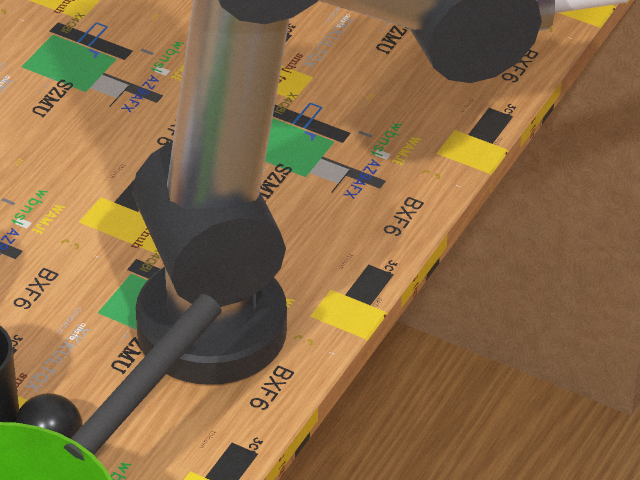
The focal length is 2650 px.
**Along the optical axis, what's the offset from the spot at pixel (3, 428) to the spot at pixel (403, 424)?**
119 cm

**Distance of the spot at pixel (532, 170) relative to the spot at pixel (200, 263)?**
100 cm

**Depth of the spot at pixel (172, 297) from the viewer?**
224 cm

